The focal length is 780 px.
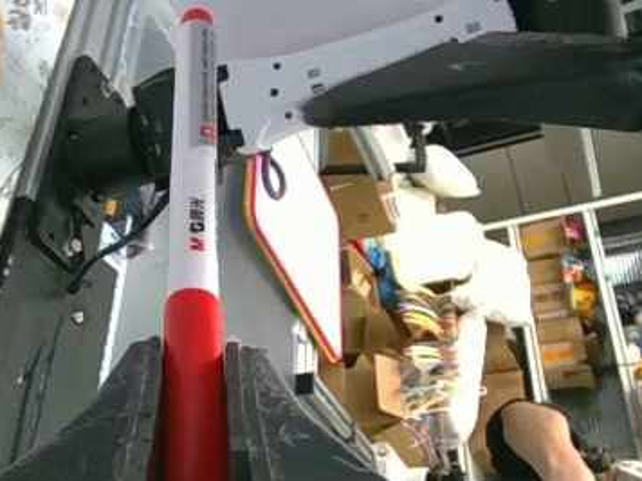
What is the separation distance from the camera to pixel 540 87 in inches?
7.32

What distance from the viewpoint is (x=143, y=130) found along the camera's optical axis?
57.9 centimetres

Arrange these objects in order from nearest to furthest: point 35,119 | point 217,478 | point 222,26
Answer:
point 217,478
point 35,119
point 222,26

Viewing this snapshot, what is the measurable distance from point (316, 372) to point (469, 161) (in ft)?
12.296

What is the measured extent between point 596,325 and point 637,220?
699 mm

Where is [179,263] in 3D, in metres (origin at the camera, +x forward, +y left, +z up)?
(0.149, 0.028, -0.005)

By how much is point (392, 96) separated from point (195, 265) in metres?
0.070

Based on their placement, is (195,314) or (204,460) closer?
(204,460)

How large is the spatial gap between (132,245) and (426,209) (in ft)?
11.083

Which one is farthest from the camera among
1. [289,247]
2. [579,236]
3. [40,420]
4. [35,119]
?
[579,236]

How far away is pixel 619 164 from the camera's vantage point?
4.566m

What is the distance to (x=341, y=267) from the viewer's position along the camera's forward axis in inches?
89.33

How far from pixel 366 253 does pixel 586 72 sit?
356.5cm

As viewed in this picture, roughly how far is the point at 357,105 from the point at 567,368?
416.0 centimetres

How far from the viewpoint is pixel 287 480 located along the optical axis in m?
0.082

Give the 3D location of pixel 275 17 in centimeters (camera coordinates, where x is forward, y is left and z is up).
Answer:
(91.1, 5.6, 26.0)

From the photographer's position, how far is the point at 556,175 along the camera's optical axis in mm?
4584

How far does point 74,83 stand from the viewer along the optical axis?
0.623 m

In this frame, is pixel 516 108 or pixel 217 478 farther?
pixel 516 108

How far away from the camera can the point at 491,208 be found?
15.174 feet

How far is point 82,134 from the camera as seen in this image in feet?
1.934

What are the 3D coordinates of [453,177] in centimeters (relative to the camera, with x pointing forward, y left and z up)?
(398.3, -64.0, 31.0)

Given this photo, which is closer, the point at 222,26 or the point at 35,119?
the point at 35,119
